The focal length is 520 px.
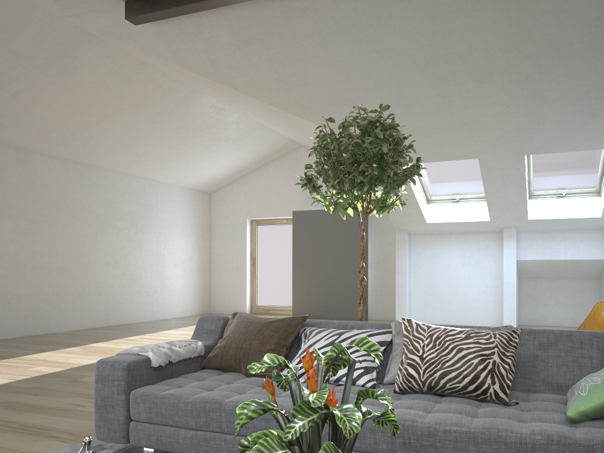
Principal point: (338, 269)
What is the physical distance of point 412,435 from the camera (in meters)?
1.96

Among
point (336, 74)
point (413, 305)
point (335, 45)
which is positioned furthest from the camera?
point (413, 305)

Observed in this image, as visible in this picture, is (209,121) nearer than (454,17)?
No

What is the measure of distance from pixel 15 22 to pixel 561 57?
5.62 m

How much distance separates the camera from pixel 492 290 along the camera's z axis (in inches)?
353

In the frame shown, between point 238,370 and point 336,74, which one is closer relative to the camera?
point 238,370

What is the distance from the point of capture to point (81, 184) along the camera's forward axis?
8700 millimetres

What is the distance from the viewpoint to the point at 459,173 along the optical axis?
320 inches

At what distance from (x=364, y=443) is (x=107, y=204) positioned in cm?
850

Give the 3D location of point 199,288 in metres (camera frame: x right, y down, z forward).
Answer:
(-3.10, 0.42, 11.71)

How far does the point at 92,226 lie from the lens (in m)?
8.92

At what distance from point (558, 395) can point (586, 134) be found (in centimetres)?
487

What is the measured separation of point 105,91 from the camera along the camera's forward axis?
709cm

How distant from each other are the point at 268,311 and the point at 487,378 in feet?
32.1

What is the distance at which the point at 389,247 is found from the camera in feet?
34.5

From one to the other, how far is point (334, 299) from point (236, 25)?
20.2 ft

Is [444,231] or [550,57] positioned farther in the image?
[444,231]

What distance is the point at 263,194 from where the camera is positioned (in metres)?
11.6

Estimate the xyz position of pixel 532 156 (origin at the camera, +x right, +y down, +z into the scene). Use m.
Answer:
(2.77, -1.62, 7.44)

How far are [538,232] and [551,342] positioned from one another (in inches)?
262

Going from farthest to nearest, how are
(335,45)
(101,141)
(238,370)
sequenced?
1. (101,141)
2. (335,45)
3. (238,370)

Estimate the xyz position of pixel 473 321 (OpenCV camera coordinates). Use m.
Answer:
(2.35, 0.89, 9.09)

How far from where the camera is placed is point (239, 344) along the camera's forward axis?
288 centimetres
